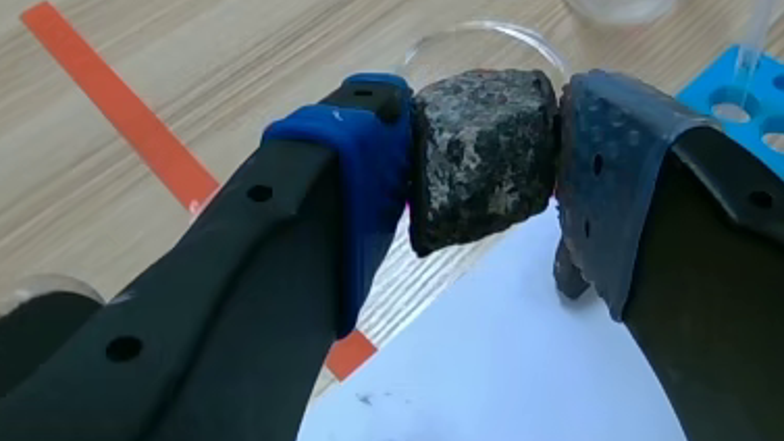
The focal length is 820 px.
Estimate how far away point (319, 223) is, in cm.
10.9
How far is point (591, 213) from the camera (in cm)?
13.4
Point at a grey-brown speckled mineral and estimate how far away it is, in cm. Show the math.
Location: (485, 123)
Opposite edges: (483, 71), (483, 236)
Apparent size = 236 − 71 = 165 px
Real size ≈ 2.9 cm
Depth = focal length × real size / apparent size = 820 × 2.9 / 165 = 14.4 cm
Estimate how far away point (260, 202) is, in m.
0.100
